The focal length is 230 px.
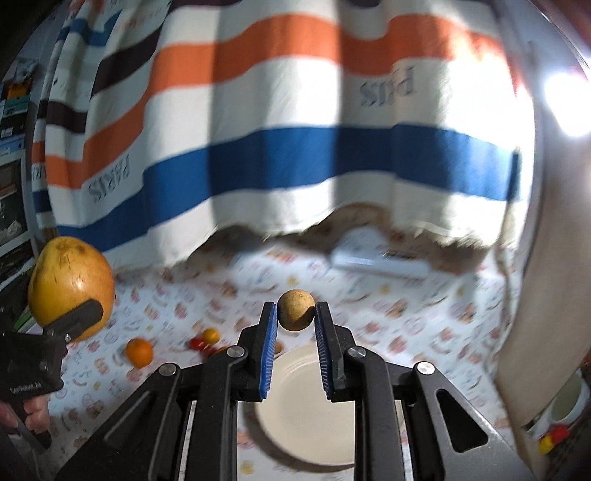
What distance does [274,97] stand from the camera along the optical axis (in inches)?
7.34

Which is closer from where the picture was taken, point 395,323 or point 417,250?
point 395,323

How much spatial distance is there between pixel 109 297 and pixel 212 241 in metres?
0.230

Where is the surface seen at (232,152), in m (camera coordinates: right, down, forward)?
(-0.074, -0.113, 0.242)

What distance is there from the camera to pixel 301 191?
22.7 centimetres

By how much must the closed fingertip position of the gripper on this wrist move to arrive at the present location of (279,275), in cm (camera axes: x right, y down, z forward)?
(-2.5, 0.1, 19.2)

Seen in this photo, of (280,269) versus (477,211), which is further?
(280,269)

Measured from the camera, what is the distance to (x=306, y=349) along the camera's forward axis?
315mm

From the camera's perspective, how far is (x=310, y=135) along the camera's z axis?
208mm

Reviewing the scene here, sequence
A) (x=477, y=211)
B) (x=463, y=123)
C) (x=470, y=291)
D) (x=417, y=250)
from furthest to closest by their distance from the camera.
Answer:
(x=417, y=250)
(x=470, y=291)
(x=477, y=211)
(x=463, y=123)

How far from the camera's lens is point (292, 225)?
23.9cm

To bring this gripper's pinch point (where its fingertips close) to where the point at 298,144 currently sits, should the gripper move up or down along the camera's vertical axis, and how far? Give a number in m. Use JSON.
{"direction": "up", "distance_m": 0.139}

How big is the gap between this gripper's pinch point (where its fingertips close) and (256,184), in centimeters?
15.2

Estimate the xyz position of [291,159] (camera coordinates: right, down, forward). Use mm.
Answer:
(-4, -89, 211)

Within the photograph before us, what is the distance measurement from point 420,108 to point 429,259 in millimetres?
237

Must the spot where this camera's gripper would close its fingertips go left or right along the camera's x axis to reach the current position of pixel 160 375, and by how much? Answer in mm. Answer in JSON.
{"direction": "left", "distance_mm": 46}

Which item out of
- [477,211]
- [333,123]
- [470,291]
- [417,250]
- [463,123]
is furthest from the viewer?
[417,250]

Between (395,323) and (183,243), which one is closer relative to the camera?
(183,243)

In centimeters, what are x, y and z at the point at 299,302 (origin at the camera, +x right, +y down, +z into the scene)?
(0.2, 2.9, 12.0)

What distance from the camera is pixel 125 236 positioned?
290 millimetres

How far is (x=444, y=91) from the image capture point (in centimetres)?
14.4

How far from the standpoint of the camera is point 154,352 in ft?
0.993

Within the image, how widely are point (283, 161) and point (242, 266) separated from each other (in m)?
0.174

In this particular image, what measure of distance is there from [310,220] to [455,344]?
0.311m

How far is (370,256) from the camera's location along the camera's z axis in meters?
0.290

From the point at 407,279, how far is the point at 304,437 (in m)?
0.246

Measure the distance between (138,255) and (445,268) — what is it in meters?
0.473
